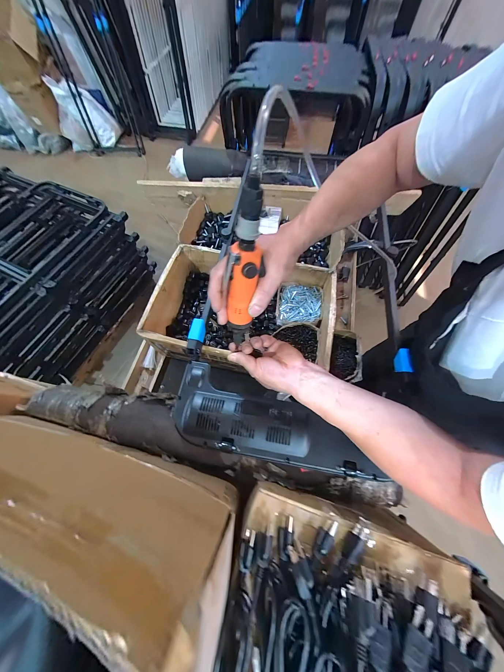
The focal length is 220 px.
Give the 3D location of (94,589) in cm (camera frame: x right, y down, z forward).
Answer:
(-9.8, 15.8, 13.4)

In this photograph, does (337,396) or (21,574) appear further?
(337,396)

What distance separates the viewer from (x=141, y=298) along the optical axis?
5.121ft

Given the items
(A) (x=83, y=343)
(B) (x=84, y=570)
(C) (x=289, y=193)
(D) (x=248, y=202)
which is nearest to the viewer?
(B) (x=84, y=570)

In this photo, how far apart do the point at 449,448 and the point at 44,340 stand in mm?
1494

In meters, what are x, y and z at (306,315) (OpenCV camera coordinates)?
(0.181, -0.068, 0.712)

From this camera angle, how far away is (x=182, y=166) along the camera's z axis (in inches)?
39.45

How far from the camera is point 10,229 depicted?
4.085 feet

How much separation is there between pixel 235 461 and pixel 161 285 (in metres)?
0.518

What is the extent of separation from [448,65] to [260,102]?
641 mm

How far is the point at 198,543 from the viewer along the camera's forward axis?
0.767 feet

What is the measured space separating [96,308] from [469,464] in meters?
1.532

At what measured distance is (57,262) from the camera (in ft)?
3.444

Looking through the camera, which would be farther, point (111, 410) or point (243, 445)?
point (111, 410)

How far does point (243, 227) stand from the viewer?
22.8cm

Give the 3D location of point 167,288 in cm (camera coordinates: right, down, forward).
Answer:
(-26.6, -14.9, 67.9)

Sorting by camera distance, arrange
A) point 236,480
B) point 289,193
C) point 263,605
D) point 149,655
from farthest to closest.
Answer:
point 289,193
point 236,480
point 263,605
point 149,655

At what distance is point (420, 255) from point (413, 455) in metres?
1.347

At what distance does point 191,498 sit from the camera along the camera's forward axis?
1.068 feet

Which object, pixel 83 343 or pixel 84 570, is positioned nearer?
pixel 84 570

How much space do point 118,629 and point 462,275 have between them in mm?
468

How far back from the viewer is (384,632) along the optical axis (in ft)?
0.846

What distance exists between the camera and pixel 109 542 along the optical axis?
173 mm
